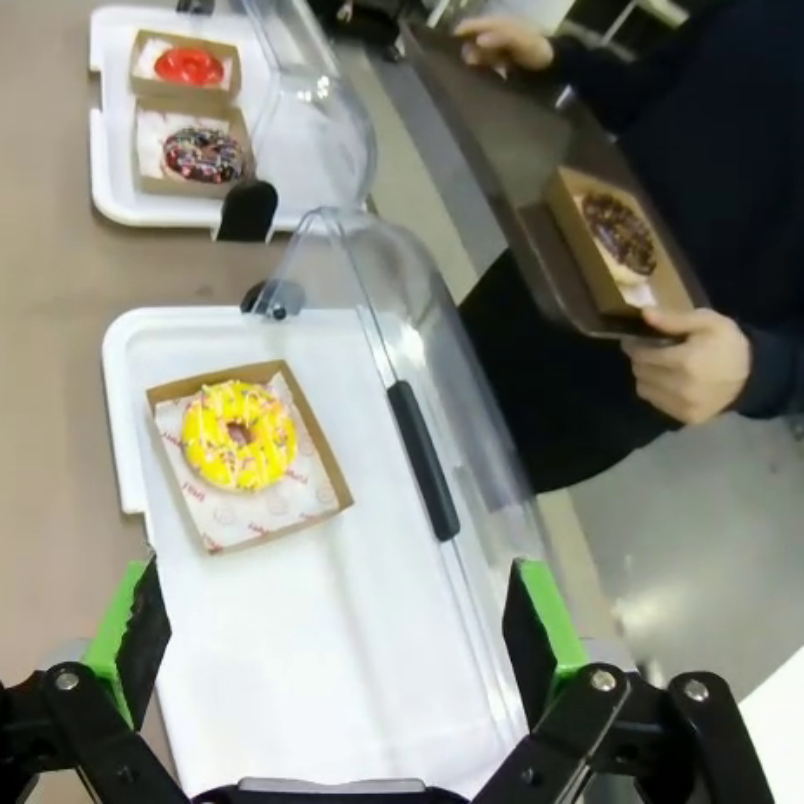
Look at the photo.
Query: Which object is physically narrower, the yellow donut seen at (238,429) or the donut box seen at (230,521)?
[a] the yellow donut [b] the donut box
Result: a
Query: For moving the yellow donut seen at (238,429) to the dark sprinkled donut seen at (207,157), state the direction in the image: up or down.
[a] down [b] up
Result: b
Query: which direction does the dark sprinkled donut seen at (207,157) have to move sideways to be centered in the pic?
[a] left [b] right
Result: b
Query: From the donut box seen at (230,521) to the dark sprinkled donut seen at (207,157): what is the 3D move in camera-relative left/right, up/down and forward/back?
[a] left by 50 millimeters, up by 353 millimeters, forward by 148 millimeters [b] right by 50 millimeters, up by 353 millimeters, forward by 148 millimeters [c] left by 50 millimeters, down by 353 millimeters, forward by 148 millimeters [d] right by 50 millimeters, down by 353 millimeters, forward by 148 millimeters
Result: a
